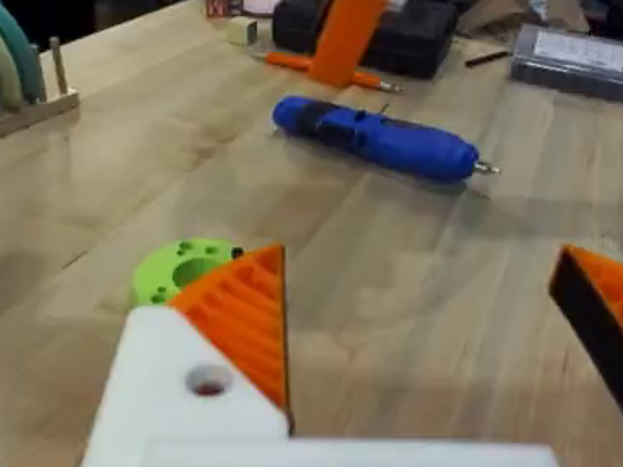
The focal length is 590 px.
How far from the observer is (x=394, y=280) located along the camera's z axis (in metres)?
0.448

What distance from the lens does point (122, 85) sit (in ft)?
2.256

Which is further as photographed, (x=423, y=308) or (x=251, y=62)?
(x=251, y=62)

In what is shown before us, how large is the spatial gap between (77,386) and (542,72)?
2.310ft

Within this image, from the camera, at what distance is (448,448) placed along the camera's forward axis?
0.350 feet

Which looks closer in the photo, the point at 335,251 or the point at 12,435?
the point at 12,435

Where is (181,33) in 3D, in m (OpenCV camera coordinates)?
(-0.189, -0.290, 0.852)

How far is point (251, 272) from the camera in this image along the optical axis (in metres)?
0.172

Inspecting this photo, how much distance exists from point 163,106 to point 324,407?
0.424 metres

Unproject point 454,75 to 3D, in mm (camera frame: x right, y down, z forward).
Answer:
(195, -215, 819)

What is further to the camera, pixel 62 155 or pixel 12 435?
pixel 62 155

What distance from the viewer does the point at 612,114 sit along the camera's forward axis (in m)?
0.755

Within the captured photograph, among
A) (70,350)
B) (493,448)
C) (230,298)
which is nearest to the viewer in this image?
(493,448)

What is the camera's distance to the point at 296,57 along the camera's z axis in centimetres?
77.8

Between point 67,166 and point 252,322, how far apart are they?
433 millimetres

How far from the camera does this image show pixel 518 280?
465mm

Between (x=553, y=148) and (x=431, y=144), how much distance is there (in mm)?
189

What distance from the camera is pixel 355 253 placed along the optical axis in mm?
469

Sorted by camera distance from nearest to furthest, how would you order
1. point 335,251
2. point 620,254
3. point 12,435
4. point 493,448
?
point 493,448, point 12,435, point 335,251, point 620,254

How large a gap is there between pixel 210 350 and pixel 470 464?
0.063 meters

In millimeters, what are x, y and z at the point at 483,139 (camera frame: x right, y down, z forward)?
(189, -104, 663)

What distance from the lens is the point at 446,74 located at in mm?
822

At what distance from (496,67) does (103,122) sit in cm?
55.7
